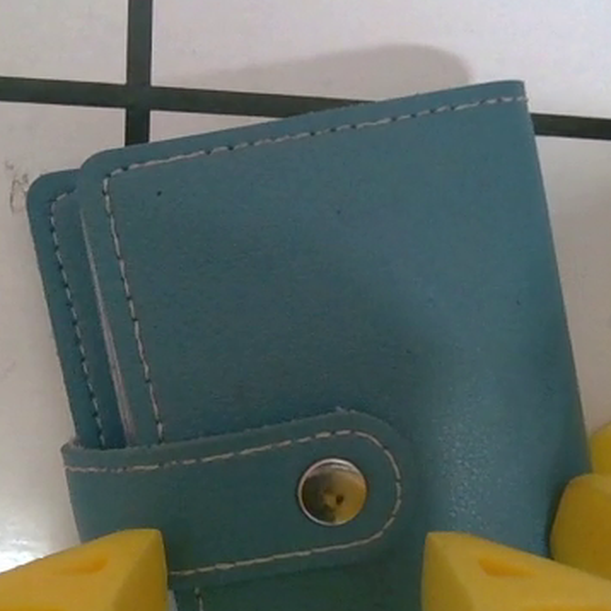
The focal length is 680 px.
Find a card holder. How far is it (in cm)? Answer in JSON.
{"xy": [309, 313], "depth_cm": 9.6}
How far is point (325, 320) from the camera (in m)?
0.096
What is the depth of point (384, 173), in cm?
9.7
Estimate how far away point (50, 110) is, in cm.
10.9
